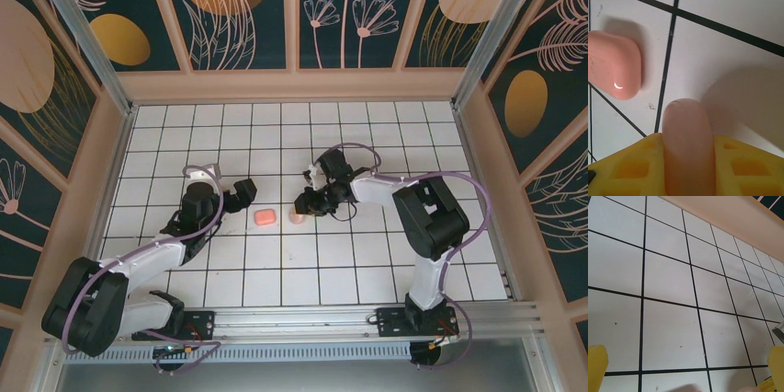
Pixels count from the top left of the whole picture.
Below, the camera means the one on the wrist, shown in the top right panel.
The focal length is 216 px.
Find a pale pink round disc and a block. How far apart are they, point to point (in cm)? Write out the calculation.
Pale pink round disc: pixel (685, 142), depth ≈ 7.9 cm
Block: pixel (611, 65), depth ≈ 13.8 cm
Gap across the image ≈ 5.5 cm
Depth gap = 13.8 - 7.9 = 5.9 cm
Total distance = √(gap across the image² + depth gap²) = √(5.5² + 5.9²) = 8.1 cm
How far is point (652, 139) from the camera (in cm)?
8.5
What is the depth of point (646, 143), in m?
0.081
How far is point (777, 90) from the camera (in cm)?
8.9
